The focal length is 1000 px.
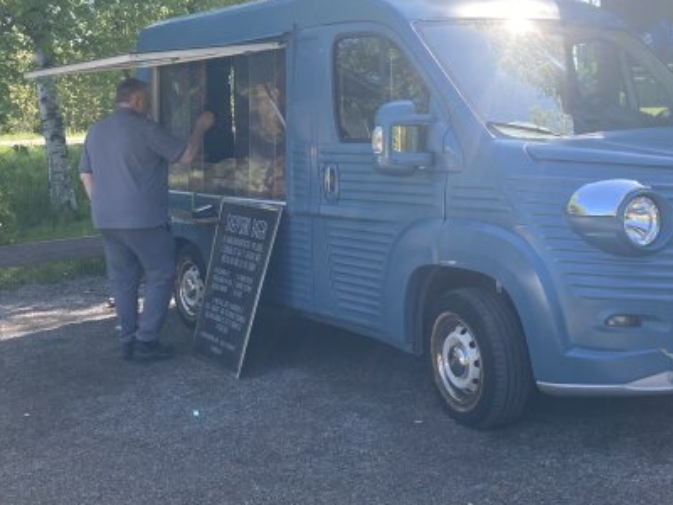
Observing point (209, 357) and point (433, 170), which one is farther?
point (209, 357)

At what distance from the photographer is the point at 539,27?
588cm

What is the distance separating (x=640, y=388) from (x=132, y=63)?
14.5ft

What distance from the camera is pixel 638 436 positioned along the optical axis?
17.0ft

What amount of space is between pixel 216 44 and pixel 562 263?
3628mm

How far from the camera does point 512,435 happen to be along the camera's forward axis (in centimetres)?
528

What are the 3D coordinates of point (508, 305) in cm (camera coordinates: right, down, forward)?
(90, 28, 519)

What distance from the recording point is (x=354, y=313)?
20.3 ft

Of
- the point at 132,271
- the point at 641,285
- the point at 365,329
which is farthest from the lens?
the point at 132,271

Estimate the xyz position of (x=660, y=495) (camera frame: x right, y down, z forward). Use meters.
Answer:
(1.44, 1.08, 4.43)

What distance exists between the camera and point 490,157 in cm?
513

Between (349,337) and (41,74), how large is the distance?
325 cm

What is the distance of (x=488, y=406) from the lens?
5.19 m

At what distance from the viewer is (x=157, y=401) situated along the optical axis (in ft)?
21.0

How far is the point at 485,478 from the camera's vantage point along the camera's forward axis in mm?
4767

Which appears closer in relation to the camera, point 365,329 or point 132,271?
point 365,329

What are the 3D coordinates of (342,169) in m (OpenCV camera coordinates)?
(0.04, -0.52, 6.18)

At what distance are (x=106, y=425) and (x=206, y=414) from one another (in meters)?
0.58

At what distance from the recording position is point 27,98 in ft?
47.7

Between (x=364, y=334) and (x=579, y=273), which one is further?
(x=364, y=334)

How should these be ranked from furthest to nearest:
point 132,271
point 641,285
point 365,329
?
point 132,271, point 365,329, point 641,285

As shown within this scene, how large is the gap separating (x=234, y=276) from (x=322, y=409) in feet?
4.65

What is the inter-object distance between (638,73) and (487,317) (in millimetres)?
2032
